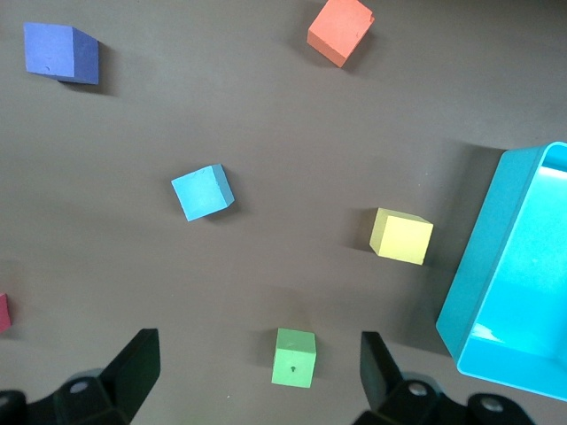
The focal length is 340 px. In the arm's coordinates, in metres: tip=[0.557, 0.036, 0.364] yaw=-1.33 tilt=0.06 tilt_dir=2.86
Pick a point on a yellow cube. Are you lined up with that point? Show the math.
Yellow cube: at (400, 236)
Going straight down, the gripper lands at: (283, 212)
Error right in the picture ≈ 0.160 m
Error up in the picture ≈ -0.024 m
Picture right, in the arm's axes = (cos(yaw), sin(yaw)) = (cos(-1.33), sin(-1.33)) = (0.238, -0.971)
Picture up, in the arm's axes = (-sin(yaw), cos(yaw)) = (0.971, 0.238)
Move = error right × picture right + error up × picture up = 0.160 × (0.238, -0.971) + (-0.024) × (0.971, 0.238) = (0.015, -0.161) m
Goal = tip + move = (0.557, 0.036) + (0.015, -0.161) = (0.572, -0.125) m
Distance to move = √(0.015² + (-0.161)²) = 0.162 m
Lined up (within 0.02 m)? 0.162 ≥ 0.02, so no
